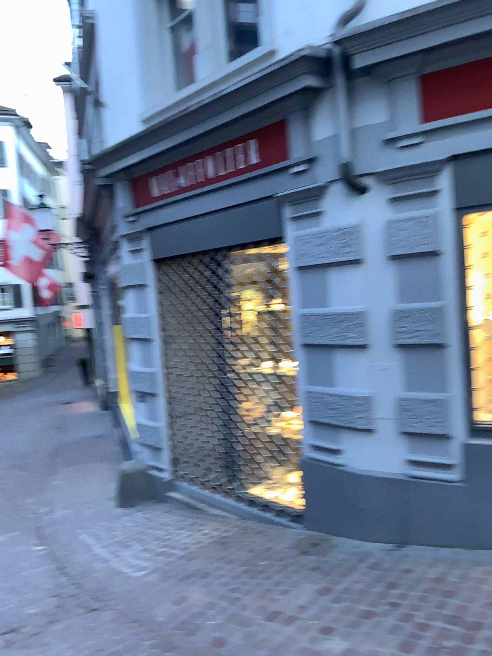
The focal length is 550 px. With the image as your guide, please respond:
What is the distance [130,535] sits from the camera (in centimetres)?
436

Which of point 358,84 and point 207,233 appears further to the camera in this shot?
point 207,233

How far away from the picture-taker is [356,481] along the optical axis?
3.60m

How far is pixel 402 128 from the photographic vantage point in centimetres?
321

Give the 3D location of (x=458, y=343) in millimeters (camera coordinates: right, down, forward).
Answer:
(1261, 133, 3223)

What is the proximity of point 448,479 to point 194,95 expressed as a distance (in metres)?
3.39

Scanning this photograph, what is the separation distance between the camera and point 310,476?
388 centimetres

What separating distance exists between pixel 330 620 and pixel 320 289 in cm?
196

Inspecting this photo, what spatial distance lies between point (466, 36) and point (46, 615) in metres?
4.01

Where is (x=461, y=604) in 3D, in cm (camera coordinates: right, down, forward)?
(104, 137, 264)

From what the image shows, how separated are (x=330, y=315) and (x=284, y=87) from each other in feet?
4.90

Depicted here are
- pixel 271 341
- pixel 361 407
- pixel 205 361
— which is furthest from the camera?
pixel 205 361

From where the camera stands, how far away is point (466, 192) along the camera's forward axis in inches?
122

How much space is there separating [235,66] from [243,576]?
11.4ft

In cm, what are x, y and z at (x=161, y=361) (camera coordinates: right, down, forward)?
(-75, 37, 494)

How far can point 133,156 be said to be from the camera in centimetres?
482

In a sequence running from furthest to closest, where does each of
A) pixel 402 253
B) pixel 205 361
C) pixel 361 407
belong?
pixel 205 361
pixel 361 407
pixel 402 253

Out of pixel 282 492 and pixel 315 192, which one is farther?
pixel 282 492

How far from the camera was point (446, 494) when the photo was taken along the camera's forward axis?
3275 millimetres

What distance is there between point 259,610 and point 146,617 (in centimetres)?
65

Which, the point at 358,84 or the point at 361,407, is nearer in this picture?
the point at 358,84

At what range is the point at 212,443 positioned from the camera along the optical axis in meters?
4.75

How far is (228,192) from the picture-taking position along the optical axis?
13.7ft
